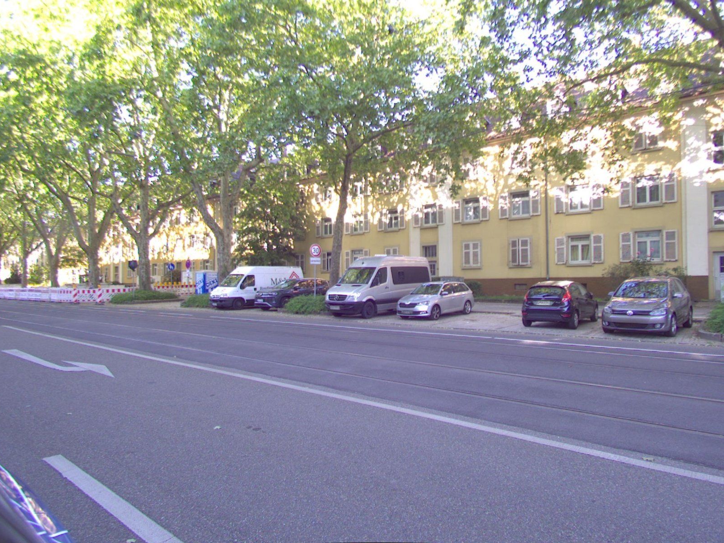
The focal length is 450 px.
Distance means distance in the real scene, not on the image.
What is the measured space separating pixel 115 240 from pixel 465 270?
55.6 meters

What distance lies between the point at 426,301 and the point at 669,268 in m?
14.4

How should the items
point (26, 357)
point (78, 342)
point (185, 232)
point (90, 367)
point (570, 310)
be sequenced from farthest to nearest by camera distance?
1. point (185, 232)
2. point (570, 310)
3. point (78, 342)
4. point (26, 357)
5. point (90, 367)

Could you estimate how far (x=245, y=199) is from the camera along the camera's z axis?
133 feet

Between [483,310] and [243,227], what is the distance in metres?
26.0

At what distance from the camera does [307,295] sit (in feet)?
79.9

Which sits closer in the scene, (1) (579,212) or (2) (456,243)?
(1) (579,212)

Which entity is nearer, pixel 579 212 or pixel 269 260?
pixel 579 212

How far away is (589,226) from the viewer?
2511 cm

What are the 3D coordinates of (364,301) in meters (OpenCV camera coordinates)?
(0.10, 1.16, 18.12)

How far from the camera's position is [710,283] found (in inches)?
839

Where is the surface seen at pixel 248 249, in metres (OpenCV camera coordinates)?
(-9.45, -1.84, 38.23)

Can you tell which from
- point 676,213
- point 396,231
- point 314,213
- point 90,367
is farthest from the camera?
point 314,213

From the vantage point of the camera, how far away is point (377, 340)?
35.9 feet

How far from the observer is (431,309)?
56.7ft

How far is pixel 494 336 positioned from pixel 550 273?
54.2 feet

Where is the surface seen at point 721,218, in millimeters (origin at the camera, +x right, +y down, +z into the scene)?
(21479, -3054, 26085)

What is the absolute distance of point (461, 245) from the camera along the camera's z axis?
99.7 ft

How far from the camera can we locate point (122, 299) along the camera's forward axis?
111ft

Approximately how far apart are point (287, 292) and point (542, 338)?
578 inches

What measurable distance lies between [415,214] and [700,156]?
55.9ft

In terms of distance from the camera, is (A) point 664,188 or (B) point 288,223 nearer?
(A) point 664,188

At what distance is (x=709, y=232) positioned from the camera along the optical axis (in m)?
21.4
